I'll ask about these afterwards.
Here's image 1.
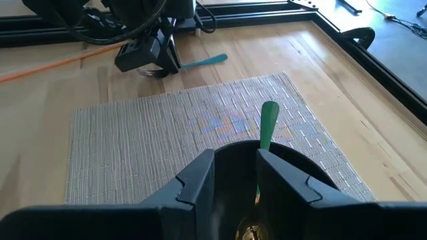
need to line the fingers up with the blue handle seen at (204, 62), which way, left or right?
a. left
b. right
a
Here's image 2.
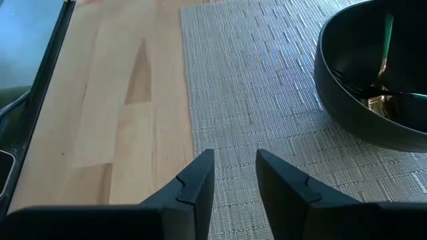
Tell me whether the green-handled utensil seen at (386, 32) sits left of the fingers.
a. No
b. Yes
a
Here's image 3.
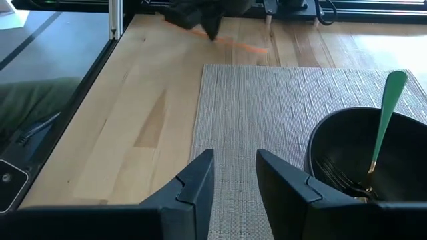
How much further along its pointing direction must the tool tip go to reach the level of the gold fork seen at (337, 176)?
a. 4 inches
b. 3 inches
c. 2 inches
a
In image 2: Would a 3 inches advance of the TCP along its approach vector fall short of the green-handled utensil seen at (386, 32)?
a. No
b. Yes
b
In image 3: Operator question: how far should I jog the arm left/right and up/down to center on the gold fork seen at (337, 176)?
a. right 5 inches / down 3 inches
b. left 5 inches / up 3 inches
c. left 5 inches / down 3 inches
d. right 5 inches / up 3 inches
a
